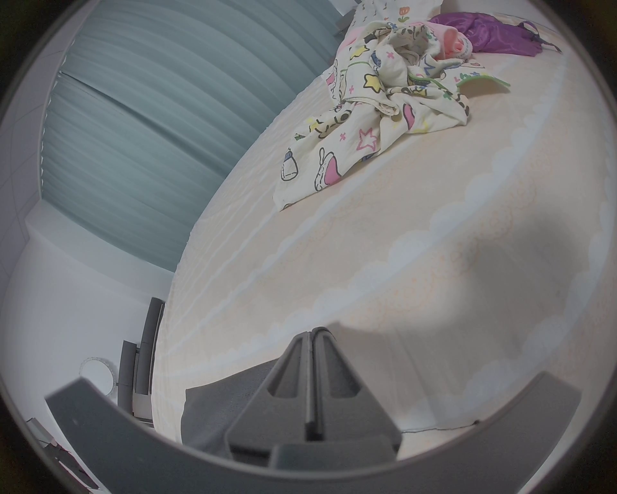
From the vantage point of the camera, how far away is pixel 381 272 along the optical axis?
90 mm

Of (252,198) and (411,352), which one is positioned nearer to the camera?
(411,352)

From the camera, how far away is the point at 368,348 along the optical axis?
0.077m

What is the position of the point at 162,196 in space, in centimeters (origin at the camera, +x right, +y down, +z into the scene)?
(-144.6, -50.5, 128.1)

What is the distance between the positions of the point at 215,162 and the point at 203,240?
3.404ft

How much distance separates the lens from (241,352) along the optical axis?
0.145 meters

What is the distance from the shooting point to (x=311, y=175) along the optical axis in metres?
0.161

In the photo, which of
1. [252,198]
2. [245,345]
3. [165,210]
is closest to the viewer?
[245,345]

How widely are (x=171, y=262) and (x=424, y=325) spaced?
2.664 metres

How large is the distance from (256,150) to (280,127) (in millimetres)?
148

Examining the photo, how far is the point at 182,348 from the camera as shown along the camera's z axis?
0.955 feet

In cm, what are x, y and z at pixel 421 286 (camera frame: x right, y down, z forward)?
(5.7, 1.9, 7.2)

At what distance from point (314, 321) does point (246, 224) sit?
0.725 ft

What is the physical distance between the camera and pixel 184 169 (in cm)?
118.4

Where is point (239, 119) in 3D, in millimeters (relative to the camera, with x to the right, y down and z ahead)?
(-525, -980, 1034)

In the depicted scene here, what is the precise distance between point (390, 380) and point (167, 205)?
203.0 centimetres

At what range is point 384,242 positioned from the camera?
97 mm

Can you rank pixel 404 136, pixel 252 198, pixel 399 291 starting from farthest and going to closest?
pixel 252 198
pixel 404 136
pixel 399 291

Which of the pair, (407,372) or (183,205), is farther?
(183,205)

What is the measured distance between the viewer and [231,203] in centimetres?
46.1

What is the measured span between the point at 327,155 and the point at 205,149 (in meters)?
1.490

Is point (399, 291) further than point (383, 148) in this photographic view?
No

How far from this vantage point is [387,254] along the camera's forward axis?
9.2 cm
